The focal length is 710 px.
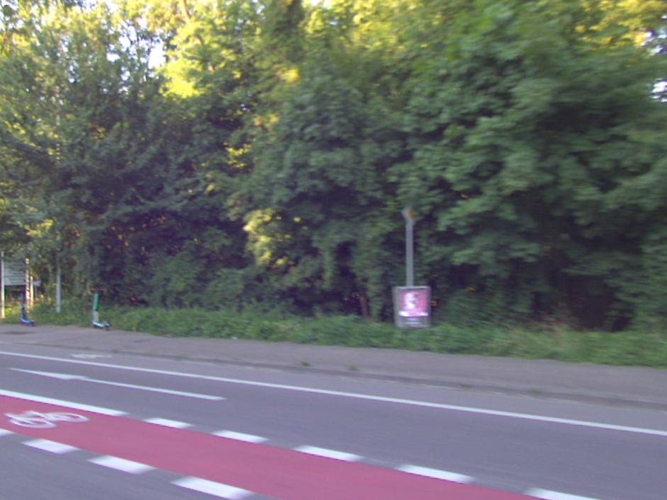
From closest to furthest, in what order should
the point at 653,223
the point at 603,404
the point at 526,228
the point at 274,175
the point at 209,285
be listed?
1. the point at 603,404
2. the point at 526,228
3. the point at 653,223
4. the point at 274,175
5. the point at 209,285

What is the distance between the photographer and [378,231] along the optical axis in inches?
641

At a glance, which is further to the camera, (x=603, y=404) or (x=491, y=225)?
(x=491, y=225)

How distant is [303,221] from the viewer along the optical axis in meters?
18.5

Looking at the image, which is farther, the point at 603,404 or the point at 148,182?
the point at 148,182

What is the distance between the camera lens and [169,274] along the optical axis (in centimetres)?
2069

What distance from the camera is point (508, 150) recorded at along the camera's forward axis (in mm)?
14349

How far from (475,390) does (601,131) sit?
6.06 m

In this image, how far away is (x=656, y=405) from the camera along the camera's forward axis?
1019 cm

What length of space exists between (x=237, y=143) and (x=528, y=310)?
9860mm

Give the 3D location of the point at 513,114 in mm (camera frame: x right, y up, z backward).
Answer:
(3640, 2755, -15824)

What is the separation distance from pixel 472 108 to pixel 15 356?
35.9 ft

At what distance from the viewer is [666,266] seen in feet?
47.5

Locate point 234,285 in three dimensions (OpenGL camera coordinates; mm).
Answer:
(-3087, -1071, -21889)

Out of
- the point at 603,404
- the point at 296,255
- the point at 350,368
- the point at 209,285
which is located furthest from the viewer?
the point at 209,285

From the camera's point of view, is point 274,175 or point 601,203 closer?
point 601,203

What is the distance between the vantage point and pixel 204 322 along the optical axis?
1855cm

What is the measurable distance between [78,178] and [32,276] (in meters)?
7.87

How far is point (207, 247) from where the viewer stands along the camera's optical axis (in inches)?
820

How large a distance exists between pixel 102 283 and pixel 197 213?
374cm

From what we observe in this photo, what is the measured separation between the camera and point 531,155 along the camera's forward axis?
45.4ft

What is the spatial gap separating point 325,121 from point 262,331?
207 inches

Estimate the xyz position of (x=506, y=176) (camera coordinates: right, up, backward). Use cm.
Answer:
(300, 127, -1350)
